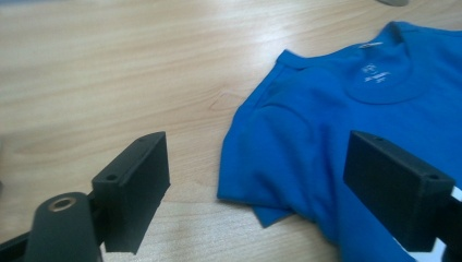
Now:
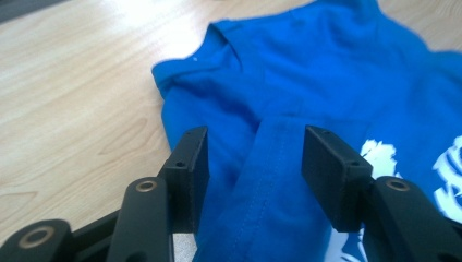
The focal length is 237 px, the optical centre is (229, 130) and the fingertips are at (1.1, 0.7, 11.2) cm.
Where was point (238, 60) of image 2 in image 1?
[409, 60]
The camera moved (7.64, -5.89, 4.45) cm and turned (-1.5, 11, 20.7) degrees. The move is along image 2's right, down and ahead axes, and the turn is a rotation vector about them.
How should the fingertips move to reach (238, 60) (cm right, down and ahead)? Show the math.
Match in image 1: (409, 60)
Lens distortion: small
Corrected for the turn = (409, 60) rotated by (1.5, -11, -20.7) degrees = (316, 15)
Disparity in x = 316 - 238 = 78 px
Pixels from centre = 316 - 229 = 87 px
Depth = (focal length * move right - pixels from centre * move ahead) / disparity = (237 * 7.64 - 87 * 4.45) / 78 = (1810.68 - 387.15) / 78 = 1423.53 / 78 = 18.3 cm
Right of the camera = (x - centre x) * depth / focal length = (238 - 229) * 18.3 / 237 = 0.7 cm
Down from the camera = (y - centre y) * depth / focal length = (60 - 130) * 18.3 / 237 = -5.4 cm
Offset = (right, down, depth) - fingertips = (0.7, -5.4, 18.3) - (1.1, 0.7, 11.2) = (-0.4, -6.1, 7.1) cm
Would closing now pinch that exact spot? no
